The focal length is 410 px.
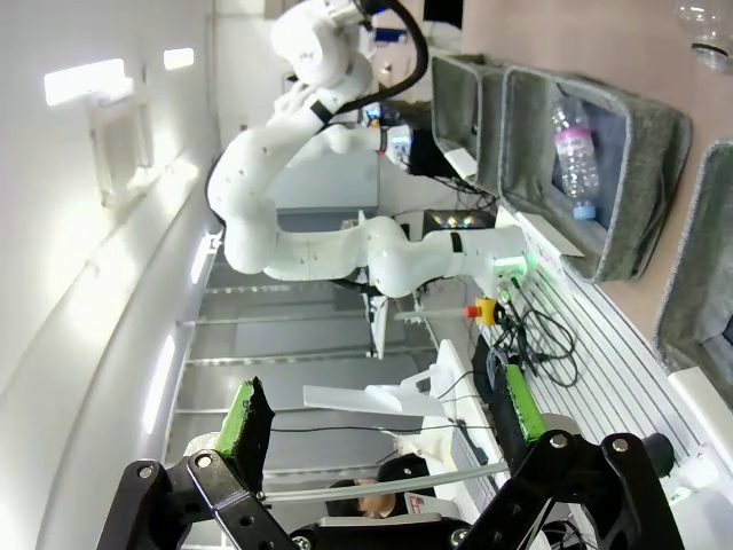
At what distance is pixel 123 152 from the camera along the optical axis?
271.6 cm

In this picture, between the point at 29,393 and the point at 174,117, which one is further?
the point at 174,117

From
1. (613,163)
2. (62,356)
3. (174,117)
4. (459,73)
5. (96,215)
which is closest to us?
(613,163)

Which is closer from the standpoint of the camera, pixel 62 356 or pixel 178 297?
pixel 62 356

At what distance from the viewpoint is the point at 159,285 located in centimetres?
335.7

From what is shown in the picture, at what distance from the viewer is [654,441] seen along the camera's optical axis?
0.514m

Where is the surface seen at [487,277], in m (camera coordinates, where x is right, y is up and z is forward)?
(0.306, 0.014, 1.032)

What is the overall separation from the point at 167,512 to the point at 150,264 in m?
3.604

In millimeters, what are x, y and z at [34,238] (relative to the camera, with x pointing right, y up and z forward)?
(-1785, 239, 1733)

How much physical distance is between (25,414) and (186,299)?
7.900ft

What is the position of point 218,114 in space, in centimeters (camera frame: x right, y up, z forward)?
(-191.0, 217.8, 484.6)

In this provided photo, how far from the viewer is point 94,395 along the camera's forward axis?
86.43 inches

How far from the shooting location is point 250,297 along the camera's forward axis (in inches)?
169.42

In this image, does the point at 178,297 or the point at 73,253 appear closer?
the point at 73,253

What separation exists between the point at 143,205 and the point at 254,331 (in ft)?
5.192

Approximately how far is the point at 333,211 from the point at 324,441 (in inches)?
117.53

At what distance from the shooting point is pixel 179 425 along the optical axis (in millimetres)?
2993

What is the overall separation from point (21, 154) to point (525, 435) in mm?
2474

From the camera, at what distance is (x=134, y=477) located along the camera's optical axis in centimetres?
8.6

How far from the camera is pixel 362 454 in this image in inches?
115.27

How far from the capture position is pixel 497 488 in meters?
0.885

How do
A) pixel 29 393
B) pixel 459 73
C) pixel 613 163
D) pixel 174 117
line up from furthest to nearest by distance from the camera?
1. pixel 174 117
2. pixel 29 393
3. pixel 459 73
4. pixel 613 163

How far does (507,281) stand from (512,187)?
1.340 feet
